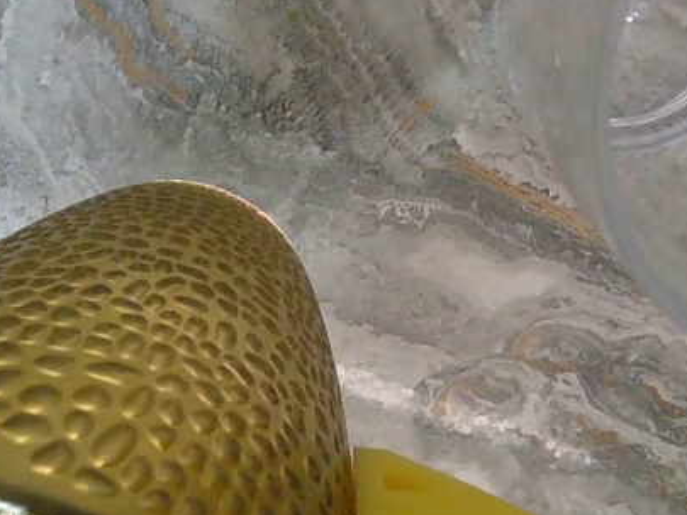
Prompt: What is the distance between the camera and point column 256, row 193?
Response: The depth is 148mm.

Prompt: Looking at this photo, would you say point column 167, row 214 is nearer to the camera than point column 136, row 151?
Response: Yes.

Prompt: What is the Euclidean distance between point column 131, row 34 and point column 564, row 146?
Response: The distance is about 95mm.

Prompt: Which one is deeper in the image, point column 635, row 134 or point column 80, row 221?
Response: That's point column 635, row 134.

